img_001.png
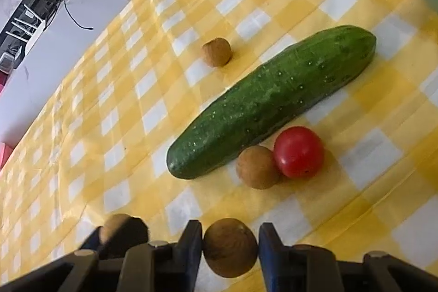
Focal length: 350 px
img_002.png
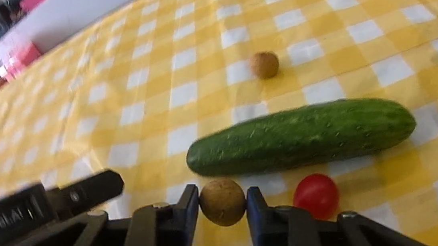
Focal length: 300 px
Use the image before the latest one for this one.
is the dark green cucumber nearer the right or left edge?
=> right
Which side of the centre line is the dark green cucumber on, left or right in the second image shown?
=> right
